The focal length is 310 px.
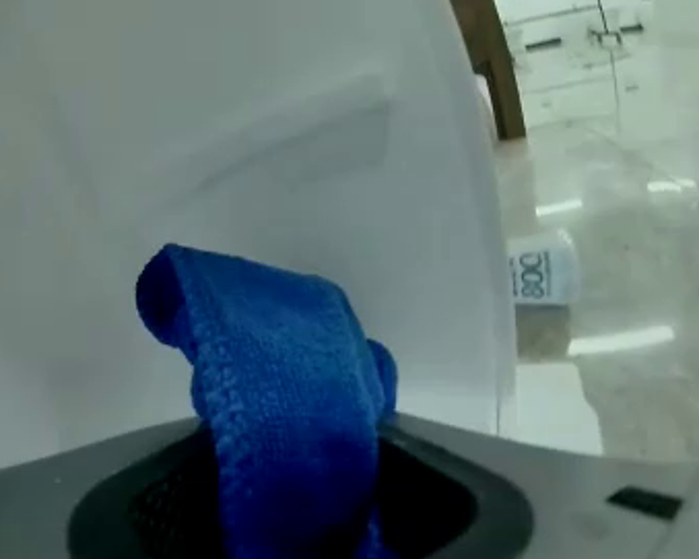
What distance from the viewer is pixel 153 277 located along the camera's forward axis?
0.274ft

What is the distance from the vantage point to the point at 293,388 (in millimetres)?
71

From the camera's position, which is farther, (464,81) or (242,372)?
(464,81)

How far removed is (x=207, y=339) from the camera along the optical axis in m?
0.07

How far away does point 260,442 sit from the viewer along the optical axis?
2.53 inches

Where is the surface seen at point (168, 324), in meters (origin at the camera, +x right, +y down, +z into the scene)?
(-0.056, 0.015, 0.086)

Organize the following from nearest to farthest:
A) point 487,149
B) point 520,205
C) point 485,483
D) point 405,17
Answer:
point 485,483, point 405,17, point 487,149, point 520,205

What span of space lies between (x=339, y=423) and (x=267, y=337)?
0.091 feet

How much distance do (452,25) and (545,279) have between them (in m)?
0.22

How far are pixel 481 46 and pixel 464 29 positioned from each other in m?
0.05

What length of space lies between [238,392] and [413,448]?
44 mm

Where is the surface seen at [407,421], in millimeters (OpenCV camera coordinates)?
(18, 41, 88)

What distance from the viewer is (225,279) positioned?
8.0 centimetres

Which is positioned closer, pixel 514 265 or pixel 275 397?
pixel 275 397

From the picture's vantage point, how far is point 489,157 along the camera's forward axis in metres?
0.12

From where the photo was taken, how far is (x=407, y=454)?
0.236 ft

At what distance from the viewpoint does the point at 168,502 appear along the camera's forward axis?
5.5 cm

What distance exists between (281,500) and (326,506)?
1.2 cm

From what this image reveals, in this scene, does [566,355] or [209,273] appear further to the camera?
[566,355]

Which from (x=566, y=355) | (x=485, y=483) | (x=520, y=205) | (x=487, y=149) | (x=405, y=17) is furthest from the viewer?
(x=520, y=205)

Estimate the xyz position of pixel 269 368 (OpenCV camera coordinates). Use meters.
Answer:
(-0.018, 0.021, 0.070)

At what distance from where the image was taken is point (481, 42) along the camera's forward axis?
0.56m

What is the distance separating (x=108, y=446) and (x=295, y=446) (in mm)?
48
